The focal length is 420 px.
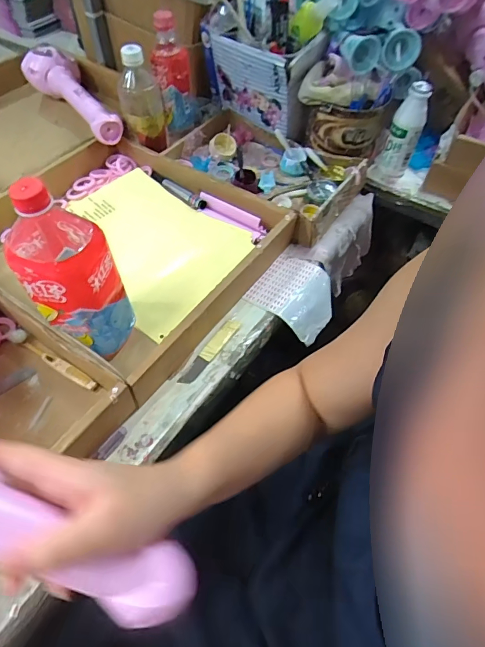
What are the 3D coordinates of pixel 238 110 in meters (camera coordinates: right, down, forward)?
(-0.008, -0.399, 0.790)

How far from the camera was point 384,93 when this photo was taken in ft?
2.19

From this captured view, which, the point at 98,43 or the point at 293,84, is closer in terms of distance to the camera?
the point at 293,84

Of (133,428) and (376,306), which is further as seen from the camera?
(133,428)

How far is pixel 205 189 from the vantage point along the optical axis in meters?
0.68

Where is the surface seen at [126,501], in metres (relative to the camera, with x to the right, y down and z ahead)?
(-0.070, 0.107, 0.253)

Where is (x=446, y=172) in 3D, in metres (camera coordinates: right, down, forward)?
(0.332, -0.246, 0.686)

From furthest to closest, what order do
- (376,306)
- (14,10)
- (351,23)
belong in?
(14,10)
(351,23)
(376,306)

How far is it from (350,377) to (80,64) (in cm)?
84.7

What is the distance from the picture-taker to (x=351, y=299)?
1.01m

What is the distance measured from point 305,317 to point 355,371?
0.23m

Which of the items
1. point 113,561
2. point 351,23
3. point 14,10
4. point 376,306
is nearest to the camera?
point 113,561

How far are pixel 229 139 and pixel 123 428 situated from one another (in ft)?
1.80

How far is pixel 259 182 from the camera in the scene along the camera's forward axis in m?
0.71

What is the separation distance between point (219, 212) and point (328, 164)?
0.23 m

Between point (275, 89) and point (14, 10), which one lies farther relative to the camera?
point (14, 10)

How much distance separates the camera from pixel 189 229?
0.66 m

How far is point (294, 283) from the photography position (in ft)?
1.97

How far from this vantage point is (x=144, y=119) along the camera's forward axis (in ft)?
2.24

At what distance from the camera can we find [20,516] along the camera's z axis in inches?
9.78

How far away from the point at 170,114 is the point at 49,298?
0.45m

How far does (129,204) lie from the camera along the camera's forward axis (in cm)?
65.8

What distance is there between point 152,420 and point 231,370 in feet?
0.37
